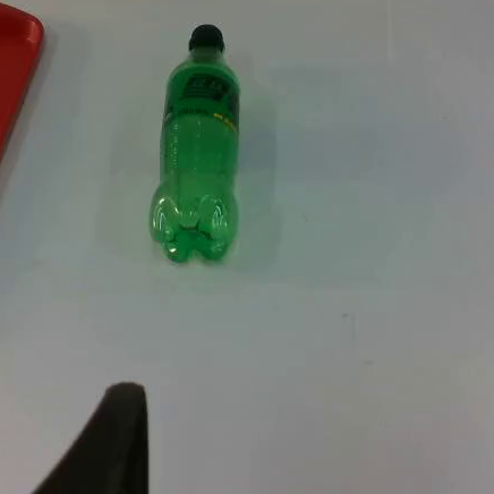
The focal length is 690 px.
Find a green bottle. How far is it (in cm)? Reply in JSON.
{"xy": [194, 211], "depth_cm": 45.5}
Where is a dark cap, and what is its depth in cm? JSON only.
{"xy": [206, 35], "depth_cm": 59.2}
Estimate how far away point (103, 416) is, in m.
0.103
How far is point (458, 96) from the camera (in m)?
0.588
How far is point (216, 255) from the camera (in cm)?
47.6
